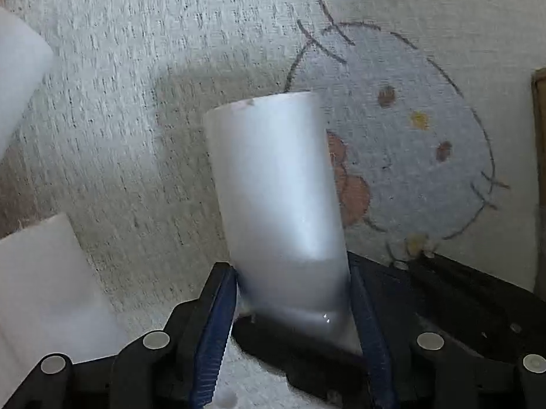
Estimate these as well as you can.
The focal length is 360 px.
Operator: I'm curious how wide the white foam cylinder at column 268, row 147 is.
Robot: ~38 millimetres
